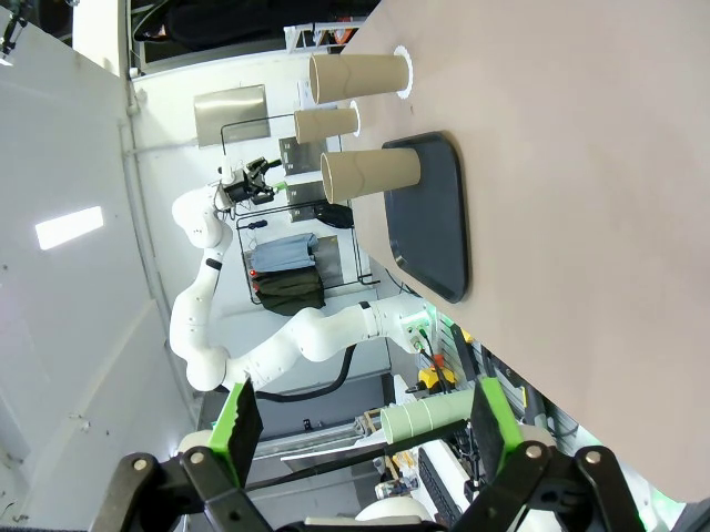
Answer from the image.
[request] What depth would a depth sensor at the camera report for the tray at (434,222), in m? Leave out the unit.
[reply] 0.65
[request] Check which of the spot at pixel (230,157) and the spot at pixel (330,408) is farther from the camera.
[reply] spot at pixel (330,408)
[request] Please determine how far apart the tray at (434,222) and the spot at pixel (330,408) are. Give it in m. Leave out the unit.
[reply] 4.85
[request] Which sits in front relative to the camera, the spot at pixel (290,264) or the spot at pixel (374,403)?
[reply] spot at pixel (290,264)
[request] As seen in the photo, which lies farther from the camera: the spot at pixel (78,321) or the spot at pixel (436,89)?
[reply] spot at pixel (78,321)
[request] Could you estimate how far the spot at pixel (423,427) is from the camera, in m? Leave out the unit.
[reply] 0.83
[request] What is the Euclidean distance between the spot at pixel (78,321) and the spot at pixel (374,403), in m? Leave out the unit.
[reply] 3.89
